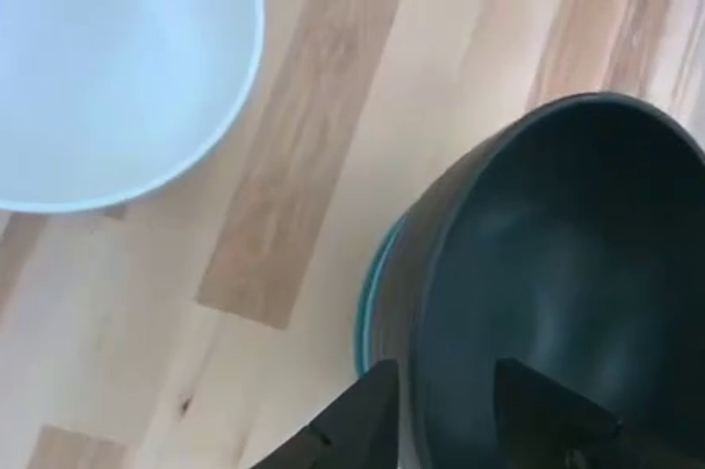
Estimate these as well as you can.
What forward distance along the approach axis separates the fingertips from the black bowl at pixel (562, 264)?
About 0.095 m.

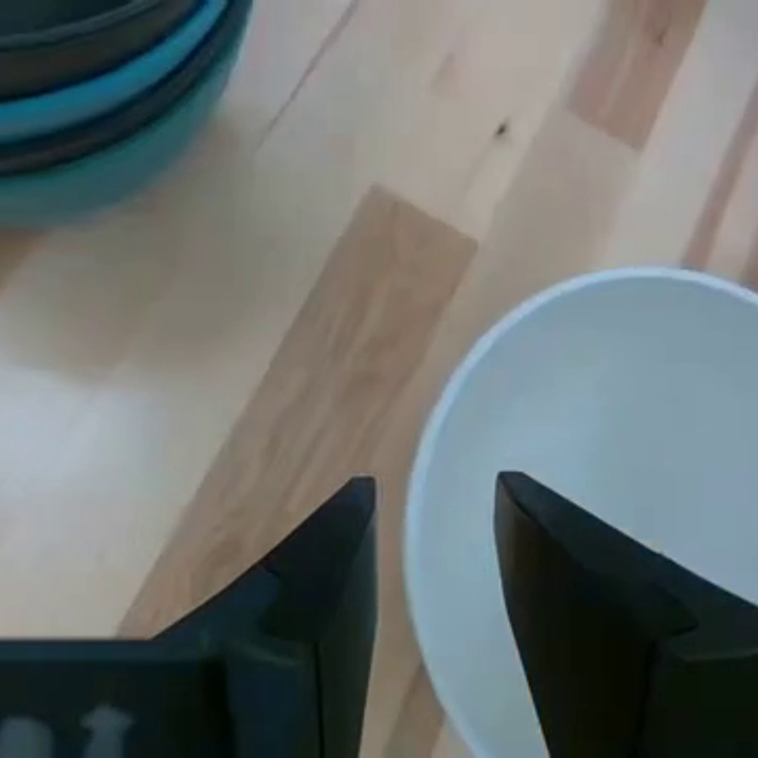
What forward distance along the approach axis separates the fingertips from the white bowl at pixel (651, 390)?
About 0.110 m.

